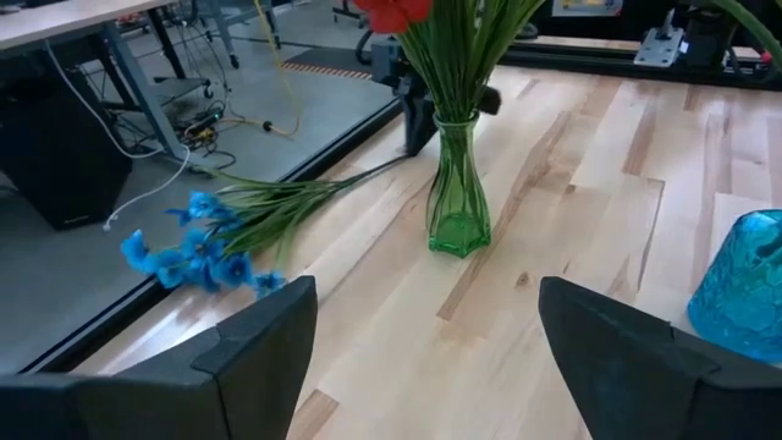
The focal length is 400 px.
The forward offset of the vase at (457, 209) from the gripper's fingertips along the gripper's pointing direction is 23.5 cm.
Relative to my fingers, the vase at (457, 209) is on my right.
